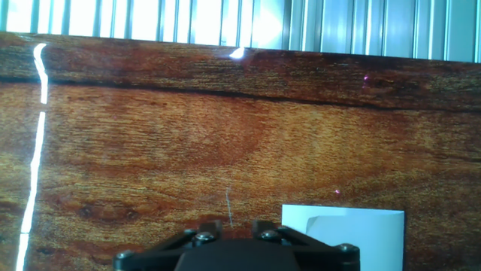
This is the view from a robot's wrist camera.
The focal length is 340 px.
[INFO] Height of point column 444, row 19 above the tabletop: 0 cm.
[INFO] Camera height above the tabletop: 43 cm.
